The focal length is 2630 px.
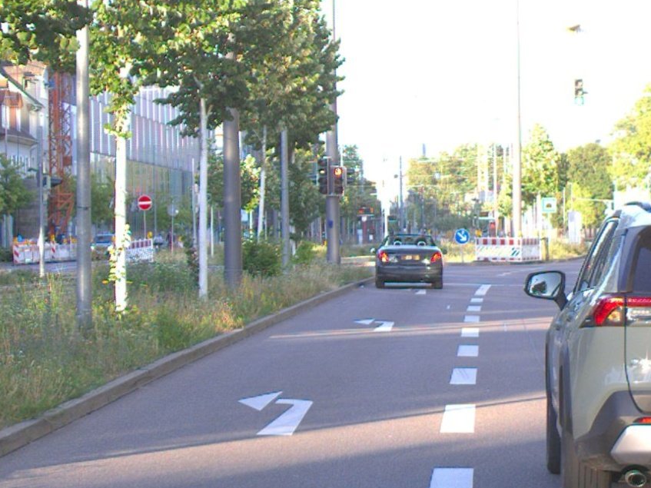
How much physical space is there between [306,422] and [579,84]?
194 ft

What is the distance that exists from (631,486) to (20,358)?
11.2m

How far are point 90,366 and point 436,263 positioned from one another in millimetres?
42714

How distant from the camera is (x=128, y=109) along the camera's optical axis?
33.3 metres

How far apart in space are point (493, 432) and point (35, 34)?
6290 mm

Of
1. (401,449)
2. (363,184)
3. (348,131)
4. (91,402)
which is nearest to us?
(401,449)

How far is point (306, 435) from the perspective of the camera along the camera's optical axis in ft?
62.5

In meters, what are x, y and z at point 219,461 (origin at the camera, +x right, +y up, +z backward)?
(-0.68, -1.39, -16.98)

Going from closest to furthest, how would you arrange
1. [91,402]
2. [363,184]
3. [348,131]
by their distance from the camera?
[91,402]
[348,131]
[363,184]

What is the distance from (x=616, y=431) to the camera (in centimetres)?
1232

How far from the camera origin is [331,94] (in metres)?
52.8

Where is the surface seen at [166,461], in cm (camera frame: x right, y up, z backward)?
(-103, -139, -1695)

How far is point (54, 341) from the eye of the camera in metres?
24.1

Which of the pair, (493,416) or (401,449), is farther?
(493,416)

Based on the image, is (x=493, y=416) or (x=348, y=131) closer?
(x=493, y=416)

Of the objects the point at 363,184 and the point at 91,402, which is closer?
the point at 91,402

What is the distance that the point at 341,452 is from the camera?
696 inches

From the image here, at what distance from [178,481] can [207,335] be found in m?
14.4

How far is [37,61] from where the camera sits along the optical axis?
23.3 meters

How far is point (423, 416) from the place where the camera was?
2072 cm

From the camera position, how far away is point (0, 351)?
23039mm

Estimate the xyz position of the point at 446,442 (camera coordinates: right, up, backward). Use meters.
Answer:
(0.85, -1.38, -18.39)

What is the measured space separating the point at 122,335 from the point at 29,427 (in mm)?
9769
